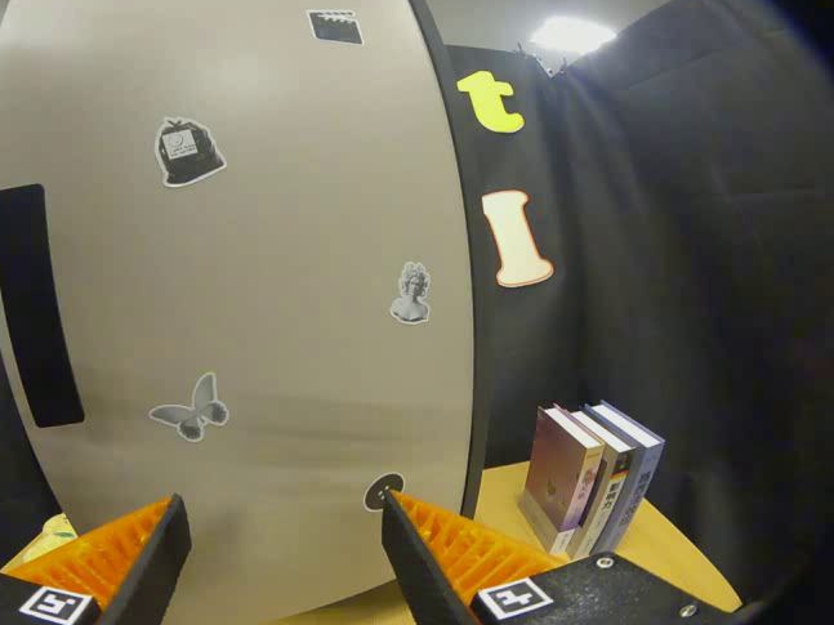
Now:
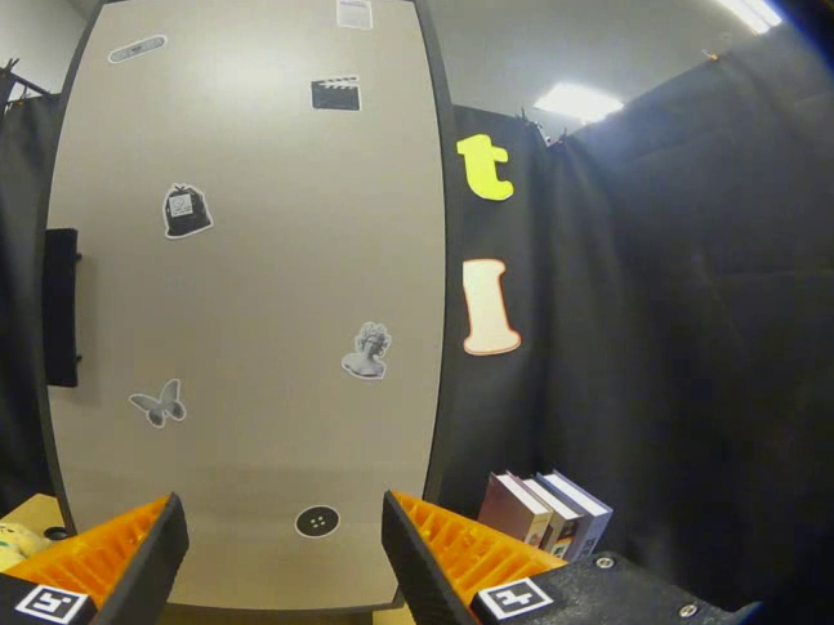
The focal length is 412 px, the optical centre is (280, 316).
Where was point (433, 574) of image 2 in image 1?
on the gripper
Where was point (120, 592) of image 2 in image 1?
on the gripper
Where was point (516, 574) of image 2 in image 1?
on the gripper
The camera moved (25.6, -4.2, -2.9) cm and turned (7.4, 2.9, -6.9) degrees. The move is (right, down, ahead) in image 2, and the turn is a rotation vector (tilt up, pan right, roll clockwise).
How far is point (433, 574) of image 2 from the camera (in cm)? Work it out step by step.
Match in image 1: it moves with the camera, so can't triangulate
Depth ~ 8.2 cm
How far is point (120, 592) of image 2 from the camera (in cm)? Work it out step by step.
Match in image 1: it moves with the camera, so can't triangulate
Depth ~ 7.5 cm
